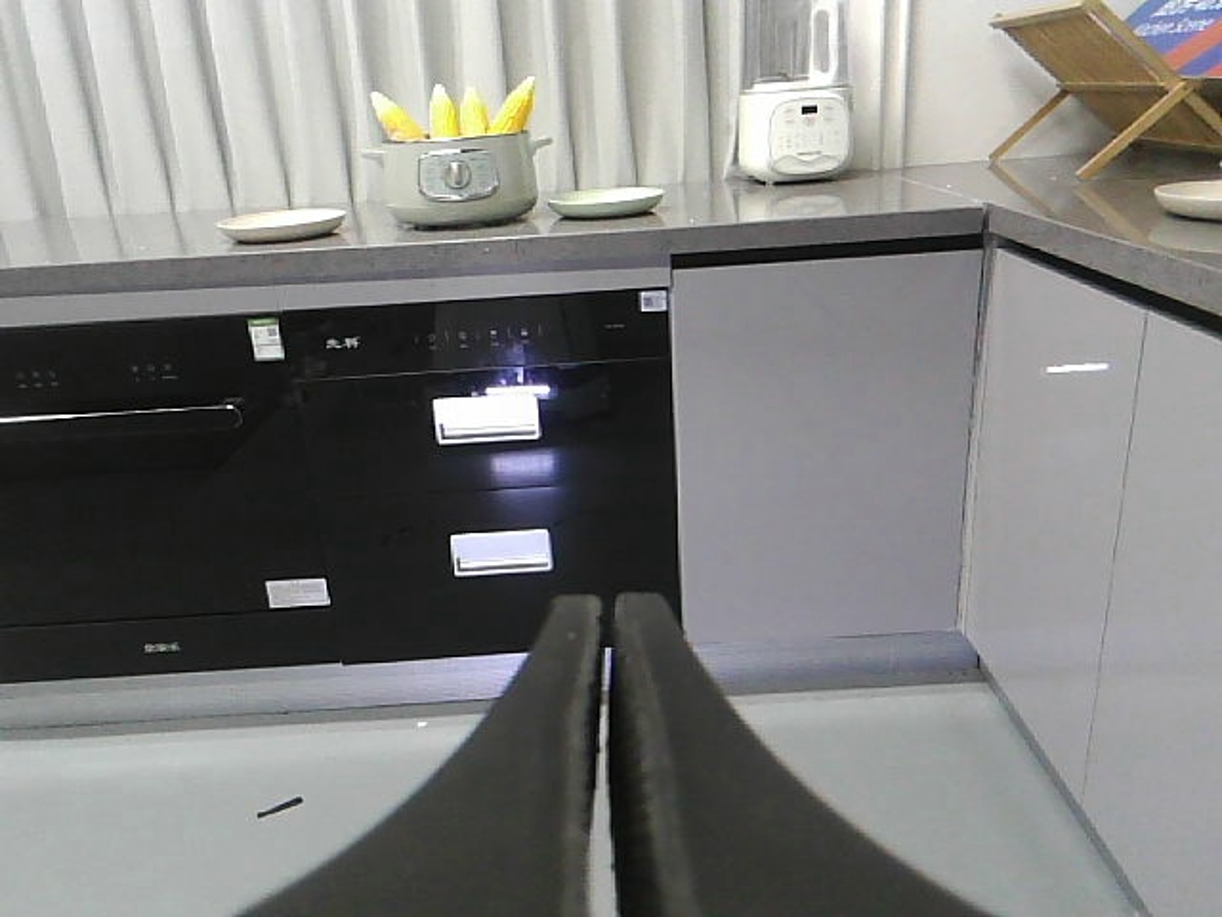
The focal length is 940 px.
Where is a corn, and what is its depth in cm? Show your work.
Pixel: (510, 119)
Endpoints: (504, 132), (533, 81)
Size in pixels = sqrt((533 - 504)^2 + (132 - 81)^2) = 59 px
True size: about 9.2 cm
Distance from the camera = focal length * true size / size in pixels = 940 * 9.2 / 59 = 146.6 cm
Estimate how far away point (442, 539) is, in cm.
156.3
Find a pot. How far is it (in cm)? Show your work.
Pixel: (455, 180)
Endpoints: (455, 139), (462, 225)
Size in pixels = sqrt((462 - 455)^2 + (225 - 139)^2) = 86 px
True size: about 12.6 cm
Distance from the camera = focal length * true size / size in pixels = 940 * 12.6 / 86 = 137.7 cm
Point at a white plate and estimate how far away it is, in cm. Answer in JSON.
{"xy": [308, 220], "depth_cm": 151.3}
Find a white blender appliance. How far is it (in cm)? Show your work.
Pixel: (795, 104)
Endpoints: (741, 91), (850, 91)
Size in pixels = 850 - 741 = 109 px
True size: about 19.8 cm
Distance from the camera = focal length * true size / size in pixels = 940 * 19.8 / 109 = 170.8 cm
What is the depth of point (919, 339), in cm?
144.6
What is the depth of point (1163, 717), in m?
0.998
